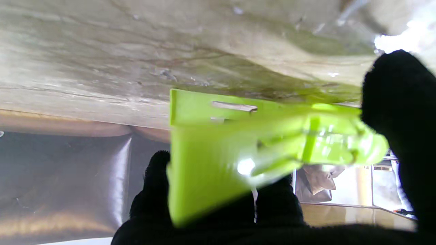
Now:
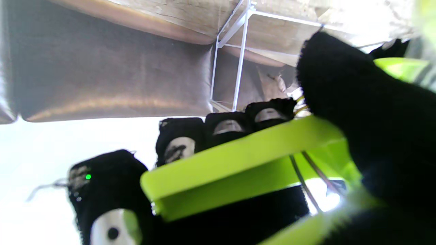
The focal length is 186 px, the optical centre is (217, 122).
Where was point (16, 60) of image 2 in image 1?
[126, 187]
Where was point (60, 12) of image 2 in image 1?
[155, 148]
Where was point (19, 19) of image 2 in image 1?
[131, 158]
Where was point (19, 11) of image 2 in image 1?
[132, 153]
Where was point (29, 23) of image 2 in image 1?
[136, 160]
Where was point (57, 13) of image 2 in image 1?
[153, 149]
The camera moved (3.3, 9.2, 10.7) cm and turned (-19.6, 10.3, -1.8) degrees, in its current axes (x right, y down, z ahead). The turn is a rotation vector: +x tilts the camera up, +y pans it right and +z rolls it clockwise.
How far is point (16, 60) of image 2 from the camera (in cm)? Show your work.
In image 1: (126, 187)
Lens distortion: too large to triangulate
Depth: about 27.5 cm
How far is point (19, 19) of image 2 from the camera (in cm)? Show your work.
In image 1: (131, 158)
Lens distortion: too large to triangulate
Depth: about 27.5 cm
